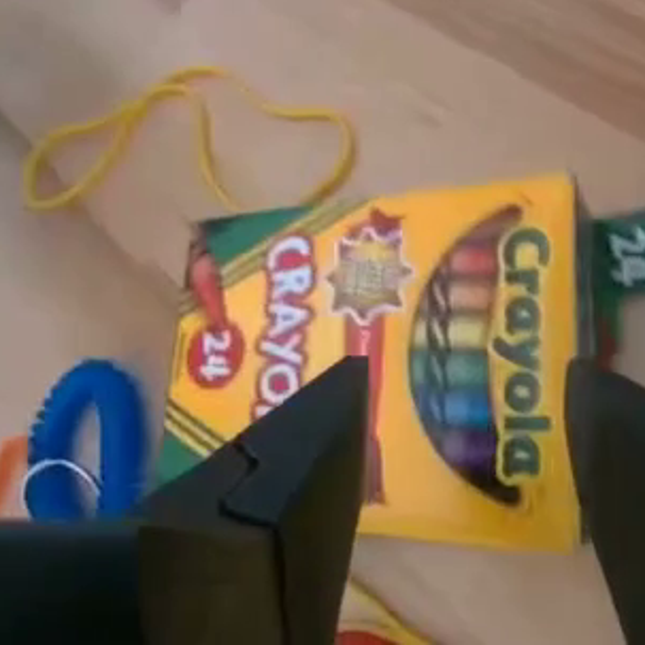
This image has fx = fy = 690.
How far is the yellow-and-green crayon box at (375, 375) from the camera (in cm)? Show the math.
Physical size ≈ 6.9 cm
Endpoints: (367, 531), (385, 198)
Size in the image = √((385 − 367)² + (531 − 198)²) = 333 px
Depth = focal length × physical size ÷ size in the image = 690 × 6.9 ÷ 333 = 14.3 cm
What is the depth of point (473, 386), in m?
0.134
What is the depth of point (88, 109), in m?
0.253
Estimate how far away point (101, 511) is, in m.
0.187
